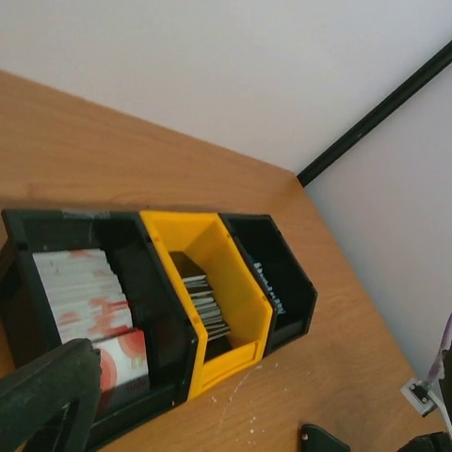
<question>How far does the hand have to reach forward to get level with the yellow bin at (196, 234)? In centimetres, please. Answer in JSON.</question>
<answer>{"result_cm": 34.5}</answer>
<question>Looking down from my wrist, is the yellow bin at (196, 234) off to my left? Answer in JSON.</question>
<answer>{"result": true}</answer>
